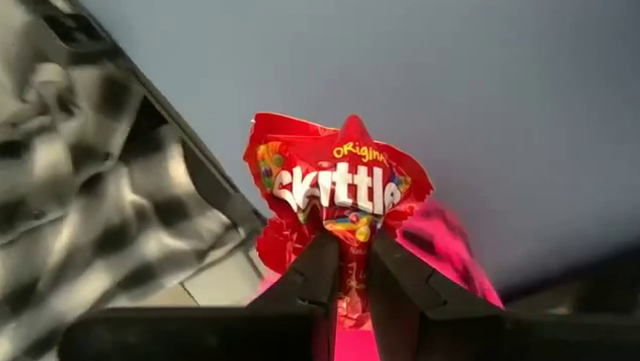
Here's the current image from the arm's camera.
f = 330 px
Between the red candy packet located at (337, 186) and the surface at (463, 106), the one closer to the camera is the red candy packet located at (337, 186).
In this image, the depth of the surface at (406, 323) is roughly 6.7 centimetres.
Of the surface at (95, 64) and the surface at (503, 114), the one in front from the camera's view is the surface at (503, 114).
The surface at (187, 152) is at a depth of 34.8 centimetres.
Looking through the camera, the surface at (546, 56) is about 19.2 centimetres away.
